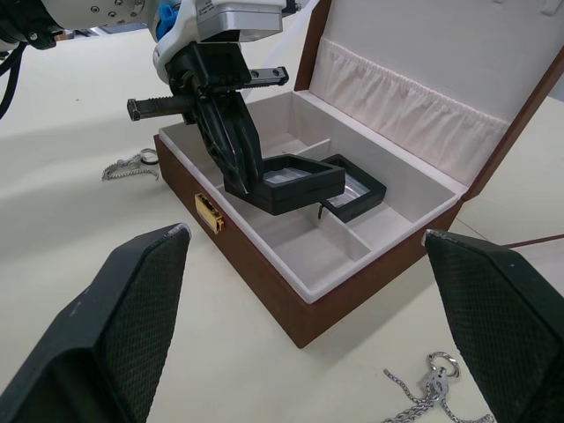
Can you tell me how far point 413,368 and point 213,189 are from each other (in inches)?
7.36

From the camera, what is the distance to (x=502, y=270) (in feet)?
0.231

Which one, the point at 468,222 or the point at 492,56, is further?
the point at 468,222

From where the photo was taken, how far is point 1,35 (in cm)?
25.4

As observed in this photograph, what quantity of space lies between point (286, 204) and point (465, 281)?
16.3 centimetres

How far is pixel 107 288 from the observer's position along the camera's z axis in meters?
0.063

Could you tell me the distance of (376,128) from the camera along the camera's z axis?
342mm

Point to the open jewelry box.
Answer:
(291, 264)

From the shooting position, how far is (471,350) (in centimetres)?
8.0

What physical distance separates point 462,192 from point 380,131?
100 millimetres

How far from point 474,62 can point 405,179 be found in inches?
4.16

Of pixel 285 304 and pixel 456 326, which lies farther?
pixel 285 304

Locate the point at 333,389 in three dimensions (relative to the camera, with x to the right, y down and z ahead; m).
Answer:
(0.033, 0.112, 0.217)

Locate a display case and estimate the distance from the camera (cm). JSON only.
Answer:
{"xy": [296, 181], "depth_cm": 23.4}

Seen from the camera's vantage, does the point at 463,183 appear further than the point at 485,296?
Yes

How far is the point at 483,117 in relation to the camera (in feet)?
0.874

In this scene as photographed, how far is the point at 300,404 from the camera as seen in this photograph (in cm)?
20.9

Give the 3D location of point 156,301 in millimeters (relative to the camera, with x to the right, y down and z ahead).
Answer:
(-28, 20, 76)

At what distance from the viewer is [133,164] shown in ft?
1.197
